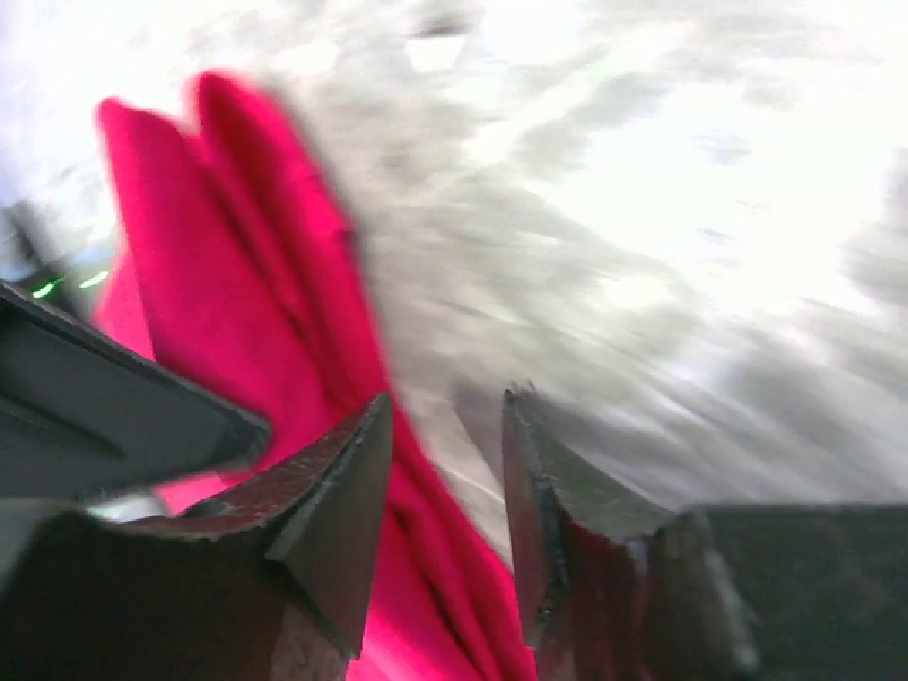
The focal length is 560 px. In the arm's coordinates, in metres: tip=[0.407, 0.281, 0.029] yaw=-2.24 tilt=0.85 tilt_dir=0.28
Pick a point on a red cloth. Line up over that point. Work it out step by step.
Red cloth: at (237, 290)
Where the gripper would land: (475, 390)
Error right in the image ≈ -0.073 m
Error up in the image ≈ 0.020 m
Image right, in the arm's axes = (cos(yaw), sin(yaw)) = (cos(-2.24), sin(-2.24)) = (-0.620, -0.784)
Image up, in the arm's axes = (-sin(yaw), cos(yaw)) = (0.784, -0.620)
Move = error right × image right + error up × image up = -0.073 × (-0.620, -0.784) + 0.020 × (0.784, -0.620) = (0.061, 0.045) m
Target = tip + move = (0.407, 0.281) + (0.061, 0.045) = (0.468, 0.326) m
Distance to move = √(0.061² + 0.045²) = 0.076 m
Lined up before the move (within 0.02 m)? 0.076 ≥ 0.02, so no
